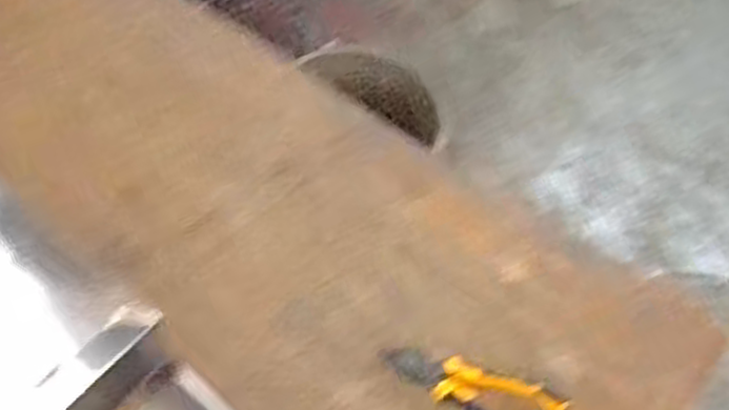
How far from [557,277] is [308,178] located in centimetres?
25.5

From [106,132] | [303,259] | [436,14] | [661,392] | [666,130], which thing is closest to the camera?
[661,392]

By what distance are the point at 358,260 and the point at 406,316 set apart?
75 mm

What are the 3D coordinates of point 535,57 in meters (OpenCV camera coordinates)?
(0.354, -0.306, 1.777)

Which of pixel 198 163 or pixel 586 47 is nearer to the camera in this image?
pixel 198 163

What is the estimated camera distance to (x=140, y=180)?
0.831 meters

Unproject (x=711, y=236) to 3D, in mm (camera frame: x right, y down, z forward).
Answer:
(676, 61, 1695)

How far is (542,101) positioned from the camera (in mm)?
1768

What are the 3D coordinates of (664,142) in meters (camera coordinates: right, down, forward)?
(0.603, -0.126, 1.745)

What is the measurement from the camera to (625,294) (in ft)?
2.584

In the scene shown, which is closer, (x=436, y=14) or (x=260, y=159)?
(x=260, y=159)

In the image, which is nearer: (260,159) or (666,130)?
(260,159)

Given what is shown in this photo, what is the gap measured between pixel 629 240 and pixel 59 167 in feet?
3.988

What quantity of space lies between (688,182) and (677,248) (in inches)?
5.29

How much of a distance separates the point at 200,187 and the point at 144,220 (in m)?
0.061

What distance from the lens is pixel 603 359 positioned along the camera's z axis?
74.3 centimetres

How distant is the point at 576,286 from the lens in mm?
789

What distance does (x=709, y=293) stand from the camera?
1.611m

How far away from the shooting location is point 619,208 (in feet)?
5.719

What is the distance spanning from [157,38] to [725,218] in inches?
48.20

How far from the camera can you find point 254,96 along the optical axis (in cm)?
89.3

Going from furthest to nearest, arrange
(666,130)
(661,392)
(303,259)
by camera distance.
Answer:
(666,130) → (303,259) → (661,392)

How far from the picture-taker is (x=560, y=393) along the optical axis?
2.347 ft
